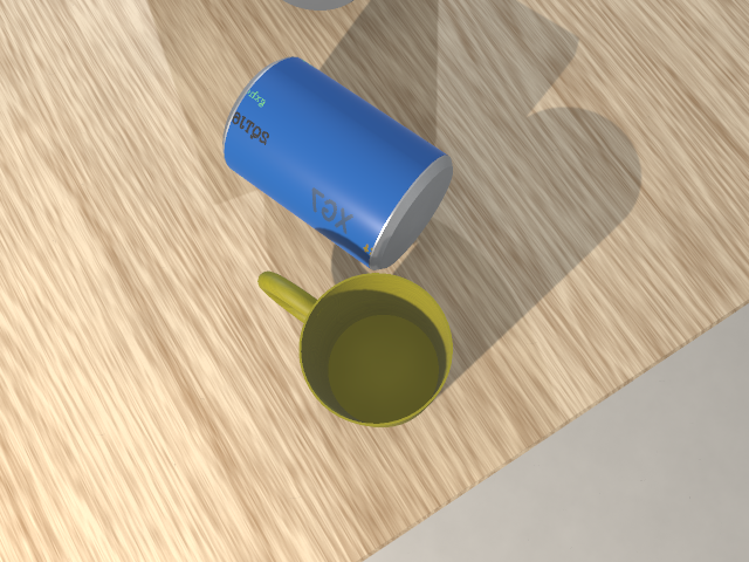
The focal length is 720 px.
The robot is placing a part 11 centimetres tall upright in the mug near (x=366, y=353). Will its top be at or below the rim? No.
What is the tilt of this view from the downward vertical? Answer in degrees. ~15 degrees.
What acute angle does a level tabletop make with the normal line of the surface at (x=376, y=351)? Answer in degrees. ~90 degrees.
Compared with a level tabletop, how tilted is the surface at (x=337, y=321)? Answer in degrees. ~87 degrees.
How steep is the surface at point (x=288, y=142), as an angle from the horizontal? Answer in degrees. ~24 degrees.
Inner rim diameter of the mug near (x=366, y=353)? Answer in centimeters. ~7 centimetres.
